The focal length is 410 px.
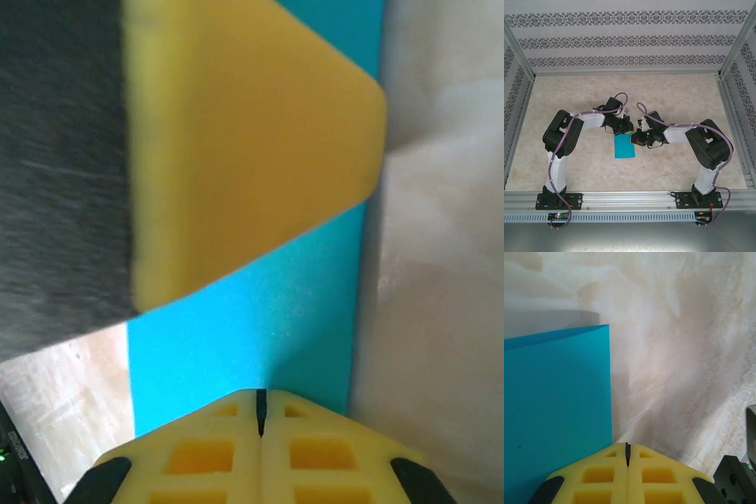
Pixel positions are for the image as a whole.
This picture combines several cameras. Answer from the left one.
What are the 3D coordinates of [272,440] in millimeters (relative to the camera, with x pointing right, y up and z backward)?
(3, -31, -68)

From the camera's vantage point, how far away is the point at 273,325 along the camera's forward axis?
3.51 inches

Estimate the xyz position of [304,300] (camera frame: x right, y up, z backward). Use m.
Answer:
(0.010, -0.010, -0.083)

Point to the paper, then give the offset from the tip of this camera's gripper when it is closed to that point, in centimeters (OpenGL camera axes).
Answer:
(271, 315), offset (0.2, 2.3, 0.4)

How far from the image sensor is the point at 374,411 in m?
0.08

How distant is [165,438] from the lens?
70mm

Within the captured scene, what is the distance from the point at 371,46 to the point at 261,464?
0.226 feet

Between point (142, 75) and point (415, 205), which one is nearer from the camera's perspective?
point (142, 75)

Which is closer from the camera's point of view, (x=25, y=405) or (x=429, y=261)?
(x=429, y=261)

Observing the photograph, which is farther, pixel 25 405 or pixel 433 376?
pixel 25 405

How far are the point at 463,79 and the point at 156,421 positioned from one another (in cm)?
12.9

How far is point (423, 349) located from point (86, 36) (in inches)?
2.70

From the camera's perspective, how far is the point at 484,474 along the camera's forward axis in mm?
69

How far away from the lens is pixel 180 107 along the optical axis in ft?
0.12

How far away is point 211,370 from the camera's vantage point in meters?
0.11

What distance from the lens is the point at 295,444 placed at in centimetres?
7.0

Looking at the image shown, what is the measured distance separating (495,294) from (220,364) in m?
0.07

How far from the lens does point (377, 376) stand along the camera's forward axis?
0.266 ft
